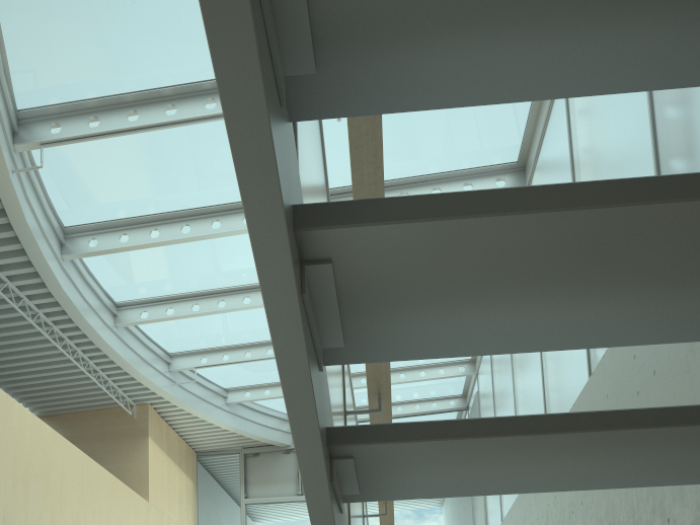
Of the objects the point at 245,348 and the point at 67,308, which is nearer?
the point at 67,308

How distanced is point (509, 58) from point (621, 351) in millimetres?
4304

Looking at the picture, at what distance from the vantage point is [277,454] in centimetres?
1475

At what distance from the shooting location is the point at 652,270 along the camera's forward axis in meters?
1.38

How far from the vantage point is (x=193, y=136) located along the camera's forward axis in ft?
25.6

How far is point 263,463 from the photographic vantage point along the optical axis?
14684 millimetres

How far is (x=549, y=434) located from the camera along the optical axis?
158 cm

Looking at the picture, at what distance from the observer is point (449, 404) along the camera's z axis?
14.9 m

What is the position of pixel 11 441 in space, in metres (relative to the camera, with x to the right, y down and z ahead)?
(-2.98, 1.49, 7.47)

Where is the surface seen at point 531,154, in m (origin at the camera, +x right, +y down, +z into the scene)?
(1.61, -0.89, 8.52)

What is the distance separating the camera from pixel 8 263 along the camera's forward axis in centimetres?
820

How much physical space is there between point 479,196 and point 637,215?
0.21 m

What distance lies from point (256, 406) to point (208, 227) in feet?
19.5

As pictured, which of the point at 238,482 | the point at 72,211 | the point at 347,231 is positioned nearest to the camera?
the point at 347,231

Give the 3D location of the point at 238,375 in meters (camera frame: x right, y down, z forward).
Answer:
(-1.65, 1.59, 12.94)

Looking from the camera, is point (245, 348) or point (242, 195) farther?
point (245, 348)

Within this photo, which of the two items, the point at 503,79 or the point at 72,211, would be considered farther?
the point at 72,211

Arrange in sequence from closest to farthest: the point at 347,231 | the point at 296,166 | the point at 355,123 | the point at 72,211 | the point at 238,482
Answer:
the point at 347,231
the point at 296,166
the point at 355,123
the point at 72,211
the point at 238,482

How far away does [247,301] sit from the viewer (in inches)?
422

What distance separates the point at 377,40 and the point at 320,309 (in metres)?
0.42

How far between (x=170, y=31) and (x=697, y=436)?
18.9ft

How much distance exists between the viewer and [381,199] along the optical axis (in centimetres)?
125

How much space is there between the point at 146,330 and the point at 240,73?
10.4 metres
